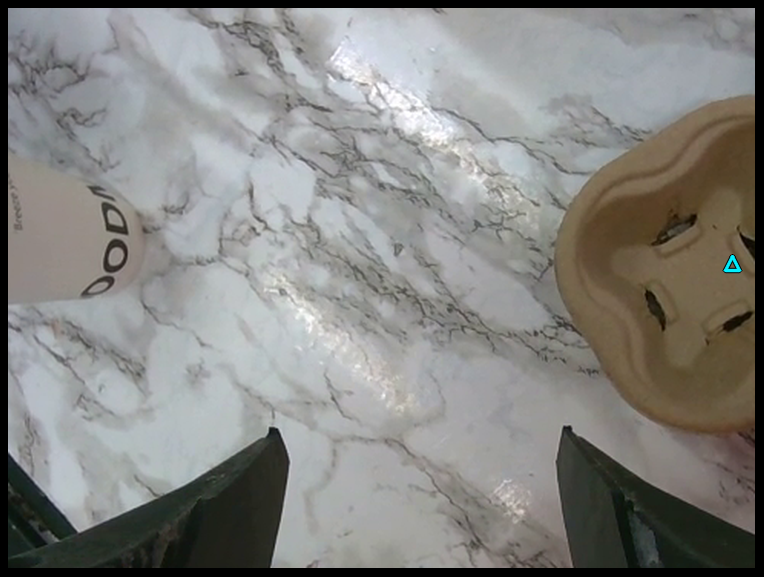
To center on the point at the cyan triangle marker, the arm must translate right.
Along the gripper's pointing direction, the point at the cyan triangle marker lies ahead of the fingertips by 0.109 meters.
